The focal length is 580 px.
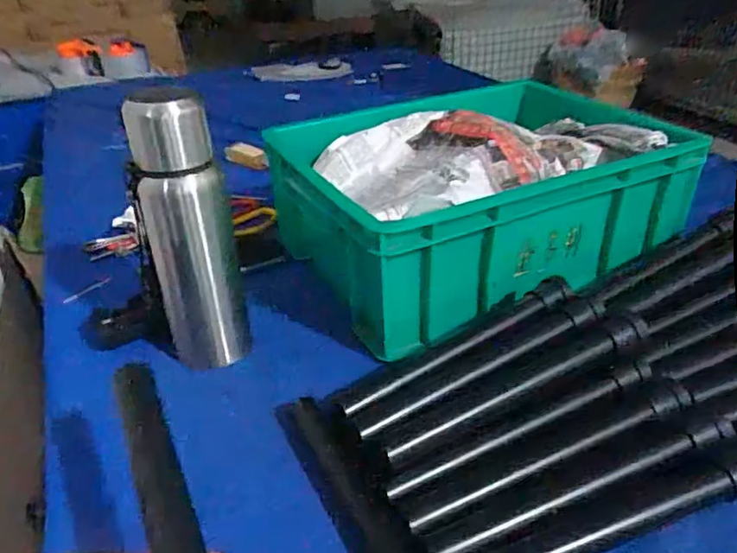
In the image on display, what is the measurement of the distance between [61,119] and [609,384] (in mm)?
1243

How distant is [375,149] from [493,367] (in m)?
0.339

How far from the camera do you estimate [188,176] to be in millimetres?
451

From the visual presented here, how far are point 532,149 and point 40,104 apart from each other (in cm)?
122.9

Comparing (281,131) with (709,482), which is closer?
(709,482)

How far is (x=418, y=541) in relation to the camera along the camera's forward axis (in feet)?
1.201

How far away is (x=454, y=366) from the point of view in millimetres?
461

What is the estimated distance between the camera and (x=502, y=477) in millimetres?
404

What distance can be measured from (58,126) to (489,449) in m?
1.178

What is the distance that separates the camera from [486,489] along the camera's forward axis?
0.395 metres

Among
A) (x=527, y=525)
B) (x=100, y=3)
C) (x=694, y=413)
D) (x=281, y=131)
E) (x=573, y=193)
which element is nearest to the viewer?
(x=527, y=525)

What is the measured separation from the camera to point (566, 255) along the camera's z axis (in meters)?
0.583

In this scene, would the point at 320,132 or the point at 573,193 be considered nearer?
the point at 573,193

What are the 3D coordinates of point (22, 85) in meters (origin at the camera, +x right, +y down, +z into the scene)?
(-0.977, -0.540, 1.625)

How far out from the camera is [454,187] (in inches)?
21.65

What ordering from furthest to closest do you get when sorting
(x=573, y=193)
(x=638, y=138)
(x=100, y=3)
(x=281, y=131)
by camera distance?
(x=100, y=3) > (x=281, y=131) > (x=638, y=138) > (x=573, y=193)

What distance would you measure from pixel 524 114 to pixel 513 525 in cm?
57.7

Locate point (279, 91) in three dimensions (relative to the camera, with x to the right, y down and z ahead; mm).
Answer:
(-224, -466, 1449)

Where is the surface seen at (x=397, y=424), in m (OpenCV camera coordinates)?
(0.021, 0.108, 0.420)

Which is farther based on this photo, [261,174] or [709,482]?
[261,174]

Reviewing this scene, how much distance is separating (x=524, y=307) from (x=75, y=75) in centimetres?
154.3

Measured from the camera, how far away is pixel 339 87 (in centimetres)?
148.6

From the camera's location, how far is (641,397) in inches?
17.82
